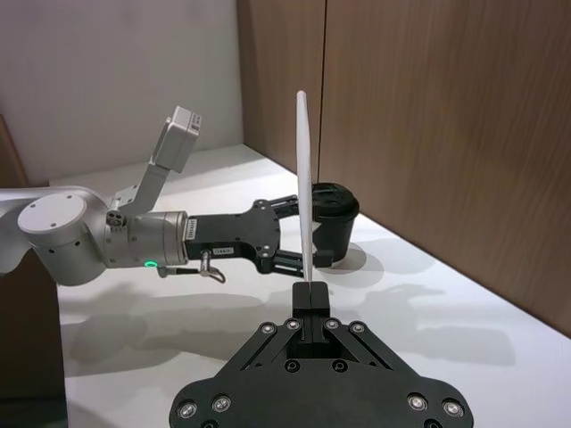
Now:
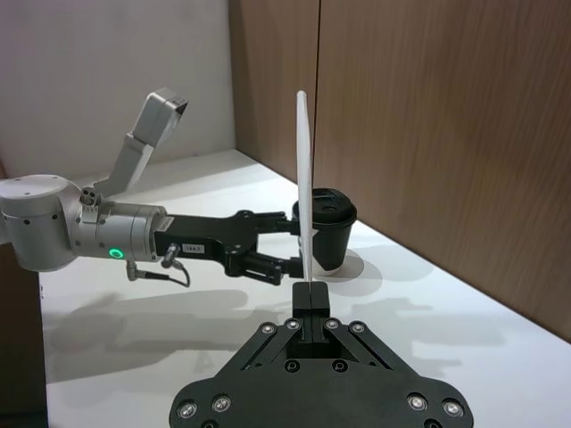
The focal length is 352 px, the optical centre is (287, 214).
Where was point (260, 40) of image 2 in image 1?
[268, 36]
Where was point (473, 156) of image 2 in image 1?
[473, 152]
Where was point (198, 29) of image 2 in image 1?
[206, 25]
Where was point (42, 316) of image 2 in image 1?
[59, 304]
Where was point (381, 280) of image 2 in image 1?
[383, 272]
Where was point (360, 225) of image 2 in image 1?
[363, 218]
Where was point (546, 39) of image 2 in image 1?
[545, 37]
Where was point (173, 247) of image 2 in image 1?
moved
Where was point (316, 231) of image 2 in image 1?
[319, 224]
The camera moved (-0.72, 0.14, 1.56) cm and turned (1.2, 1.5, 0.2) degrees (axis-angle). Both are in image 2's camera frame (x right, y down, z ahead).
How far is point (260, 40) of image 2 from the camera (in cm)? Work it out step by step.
In image 1: (268, 36)
Lens distortion: small
Without the rotation = (268, 36) rotated by (-1.2, -1.5, -0.2) degrees = (258, 45)
Disparity in y = 45 − 40 = 5 px, too small to triangulate
Estimated depth ≈ 75.8 cm
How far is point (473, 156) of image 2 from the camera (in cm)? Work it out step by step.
In image 1: (473, 152)
Lens distortion: small
Without the rotation = (473, 152) rotated by (-1.2, -1.5, -0.2) degrees = (461, 160)
Disparity in x = 461 − 473 = -12 px
Pixels from centre = 461 − 287 = 174 px
Depth = (focal length × move right − pixels from centre × move ahead) ÷ disparity = (352 × (-0.72) − 174 × 1.56) ÷ (-12) = (-253.44 − 271.44) ÷ (-12) = -524.88 ÷ (-12) = 43.7 cm
